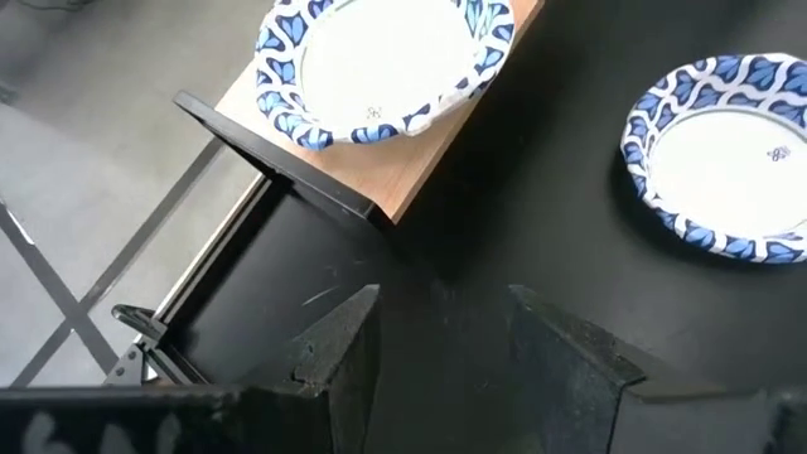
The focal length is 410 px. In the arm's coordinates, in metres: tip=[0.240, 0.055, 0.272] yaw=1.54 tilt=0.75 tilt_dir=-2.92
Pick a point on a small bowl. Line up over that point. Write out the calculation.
Small bowl: pixel (373, 64)
Going straight down, the gripper lands at: (491, 365)
Error right in the image ≈ -0.066 m
Error up in the image ≈ 0.211 m
Image right, in the arm's axes = (cos(yaw), sin(yaw)) = (cos(1.54), sin(1.54)) = (0.031, 1.000)
Image up, in the arm's axes = (-sin(yaw), cos(yaw)) = (-1.000, 0.031)
Move = error right * image right + error up * image up = -0.066 * (0.031, 1.000) + 0.211 * (-1.000, 0.031) = (-0.213, -0.059) m
New position = tip + move = (0.240, 0.055) + (-0.213, -0.059) = (0.027, -0.004) m
Length of the move = sqrt((-0.213)^2 + (-0.059)^2) = 0.221 m
Lined up before the move (within 0.02 m)? 0.221 >= 0.02, so no
